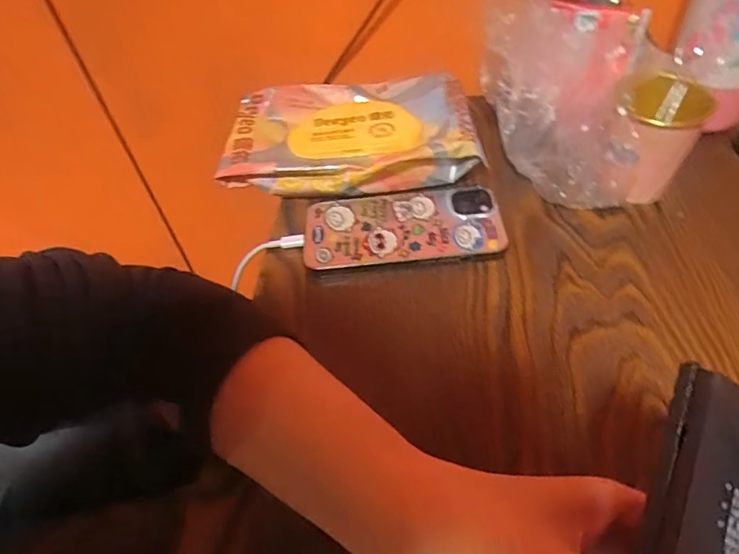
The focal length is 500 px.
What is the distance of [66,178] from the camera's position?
0.753 meters

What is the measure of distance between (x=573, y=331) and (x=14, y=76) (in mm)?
713

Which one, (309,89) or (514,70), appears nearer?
(514,70)

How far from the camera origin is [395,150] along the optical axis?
1.352ft

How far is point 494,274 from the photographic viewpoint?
13.59 inches

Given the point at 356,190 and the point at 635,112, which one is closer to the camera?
the point at 635,112

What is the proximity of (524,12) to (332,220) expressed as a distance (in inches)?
8.19

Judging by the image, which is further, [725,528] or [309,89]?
[309,89]

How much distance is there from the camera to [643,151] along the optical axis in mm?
339

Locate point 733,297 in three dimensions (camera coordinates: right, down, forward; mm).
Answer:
(236, 13, 312)

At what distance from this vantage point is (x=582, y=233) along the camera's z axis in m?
0.365

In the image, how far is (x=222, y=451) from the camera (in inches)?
9.77

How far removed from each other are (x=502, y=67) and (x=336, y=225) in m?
0.183

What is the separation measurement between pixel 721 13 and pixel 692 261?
18.6cm

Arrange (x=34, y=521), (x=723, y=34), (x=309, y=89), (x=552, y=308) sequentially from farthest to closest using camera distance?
1. (x=34, y=521)
2. (x=309, y=89)
3. (x=723, y=34)
4. (x=552, y=308)

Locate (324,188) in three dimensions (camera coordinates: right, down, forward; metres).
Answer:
(-0.036, -0.073, 0.410)

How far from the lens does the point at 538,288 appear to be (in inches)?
13.12

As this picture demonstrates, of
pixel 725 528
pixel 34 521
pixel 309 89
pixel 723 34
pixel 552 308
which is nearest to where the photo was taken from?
pixel 725 528

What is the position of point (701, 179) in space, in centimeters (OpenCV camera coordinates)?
(26.3, -7.7, 38.3)

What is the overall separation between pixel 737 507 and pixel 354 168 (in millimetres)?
327

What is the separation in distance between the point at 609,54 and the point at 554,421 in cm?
29.2

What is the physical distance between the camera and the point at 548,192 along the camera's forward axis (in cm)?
37.8

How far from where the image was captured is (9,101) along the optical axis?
2.154 ft
